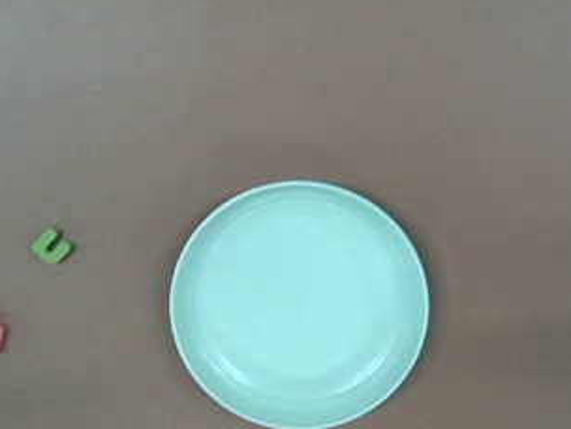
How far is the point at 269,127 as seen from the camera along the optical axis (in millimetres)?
560

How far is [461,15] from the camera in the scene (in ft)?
1.758

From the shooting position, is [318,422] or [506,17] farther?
[318,422]

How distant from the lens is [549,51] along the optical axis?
1.756 feet

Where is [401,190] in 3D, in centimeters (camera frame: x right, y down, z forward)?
(9.0, -1.8, 56.0)

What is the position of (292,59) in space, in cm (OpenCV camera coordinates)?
(0.6, -11.6, 55.0)

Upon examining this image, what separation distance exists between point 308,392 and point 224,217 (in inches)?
6.20

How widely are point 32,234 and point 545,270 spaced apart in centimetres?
40.6

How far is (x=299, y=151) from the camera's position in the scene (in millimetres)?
561

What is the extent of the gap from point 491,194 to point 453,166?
0.037 m

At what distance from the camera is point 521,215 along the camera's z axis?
55.6cm

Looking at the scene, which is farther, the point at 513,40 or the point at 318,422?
the point at 318,422

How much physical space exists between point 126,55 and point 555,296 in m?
0.381

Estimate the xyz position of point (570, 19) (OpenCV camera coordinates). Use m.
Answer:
(0.212, -0.144, 0.530)

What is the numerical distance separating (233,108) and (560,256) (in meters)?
0.279

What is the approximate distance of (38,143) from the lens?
0.575 m

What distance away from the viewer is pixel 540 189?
21.71 inches

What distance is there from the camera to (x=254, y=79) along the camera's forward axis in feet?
1.820

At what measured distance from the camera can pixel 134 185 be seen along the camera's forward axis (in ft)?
1.885

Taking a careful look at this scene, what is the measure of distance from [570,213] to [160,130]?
32.3 cm

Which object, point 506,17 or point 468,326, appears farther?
point 468,326
